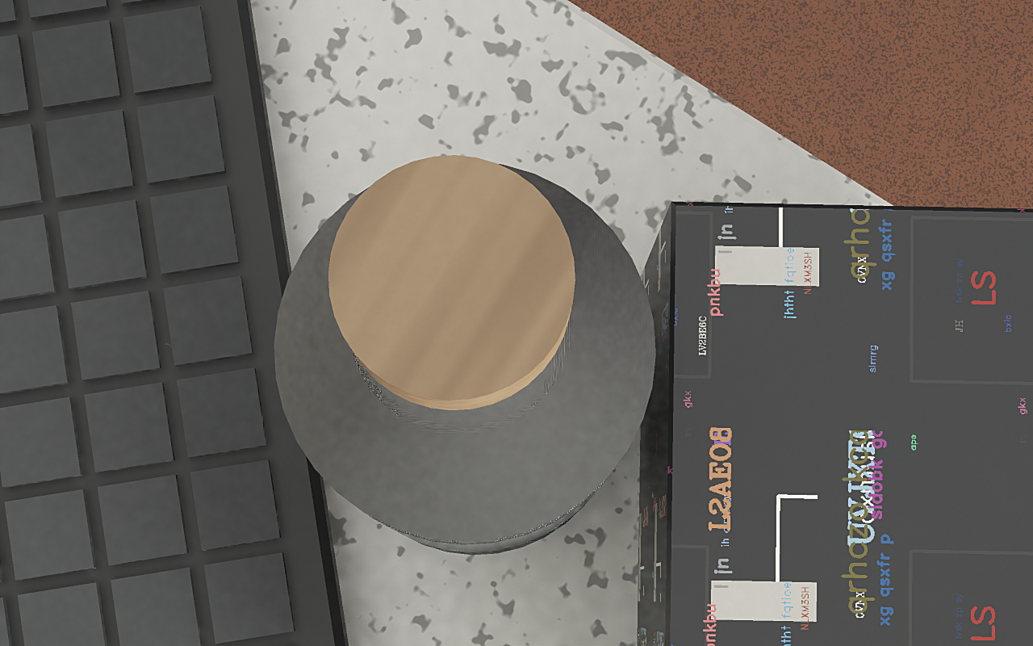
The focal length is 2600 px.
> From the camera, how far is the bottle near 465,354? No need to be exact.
31 centimetres
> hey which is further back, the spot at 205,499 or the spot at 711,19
the spot at 711,19
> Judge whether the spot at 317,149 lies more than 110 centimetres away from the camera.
nope
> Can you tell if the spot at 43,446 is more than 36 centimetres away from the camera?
yep
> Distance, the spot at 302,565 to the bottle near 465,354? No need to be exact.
22 centimetres
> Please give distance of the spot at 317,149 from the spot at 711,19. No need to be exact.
76 centimetres
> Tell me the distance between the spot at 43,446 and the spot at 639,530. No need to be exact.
12 centimetres
